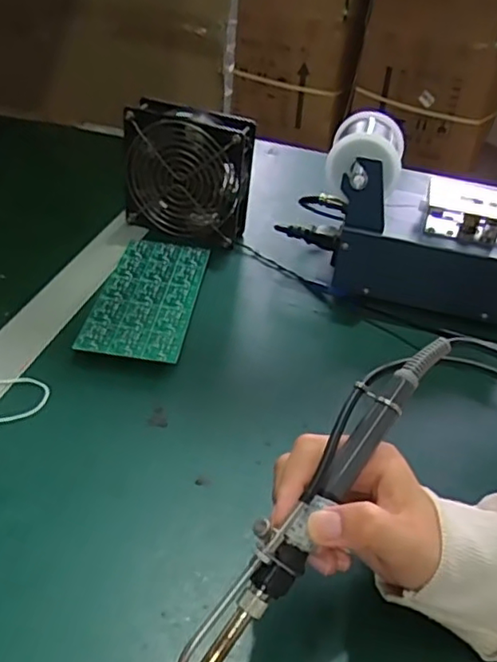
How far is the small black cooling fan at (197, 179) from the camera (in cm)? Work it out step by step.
Opposite edges: (189, 107), (189, 240)
True span: about 13.3 cm
Span in the image = 240 - 107 = 133 px
Focal length: about 610 px
Depth = focal length * true span / span in the image = 610 * 13.3 / 133 = 61.0 cm
